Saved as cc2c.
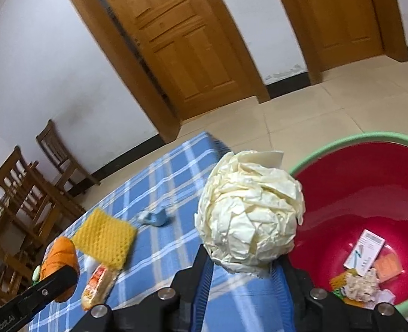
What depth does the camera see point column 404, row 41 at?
~1155 mm.
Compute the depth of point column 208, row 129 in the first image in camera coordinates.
~1884 mm.
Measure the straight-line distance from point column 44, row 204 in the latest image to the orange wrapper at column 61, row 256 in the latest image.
~1572 mm.
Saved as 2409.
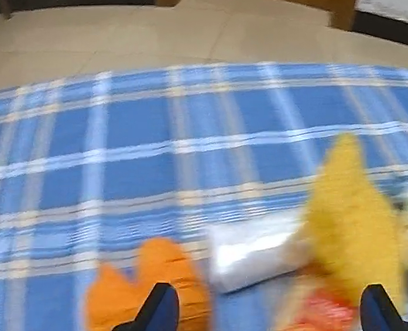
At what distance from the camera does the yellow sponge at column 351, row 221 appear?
~153 mm.
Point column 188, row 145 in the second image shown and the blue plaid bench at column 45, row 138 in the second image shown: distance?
~122 mm.
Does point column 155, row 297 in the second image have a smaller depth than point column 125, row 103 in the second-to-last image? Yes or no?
Yes.
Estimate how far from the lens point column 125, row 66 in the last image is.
~1378 mm.
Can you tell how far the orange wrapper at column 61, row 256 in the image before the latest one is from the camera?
~170 mm.
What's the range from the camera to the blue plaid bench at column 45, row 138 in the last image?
~277 mm.
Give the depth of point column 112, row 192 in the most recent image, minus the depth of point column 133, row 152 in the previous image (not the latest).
-1967 mm.
